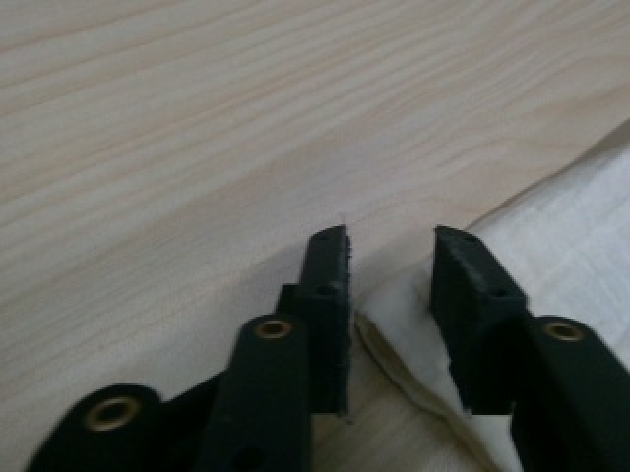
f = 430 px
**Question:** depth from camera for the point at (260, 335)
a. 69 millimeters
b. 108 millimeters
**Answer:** a

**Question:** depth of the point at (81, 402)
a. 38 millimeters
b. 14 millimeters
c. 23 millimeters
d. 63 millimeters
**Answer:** d

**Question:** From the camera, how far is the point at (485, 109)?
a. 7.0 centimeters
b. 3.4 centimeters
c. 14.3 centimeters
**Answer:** c

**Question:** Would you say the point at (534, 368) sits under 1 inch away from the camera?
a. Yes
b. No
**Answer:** b

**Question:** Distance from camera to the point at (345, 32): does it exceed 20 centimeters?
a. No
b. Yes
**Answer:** a

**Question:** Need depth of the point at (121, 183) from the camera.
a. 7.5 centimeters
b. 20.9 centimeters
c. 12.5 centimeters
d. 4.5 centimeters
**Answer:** c

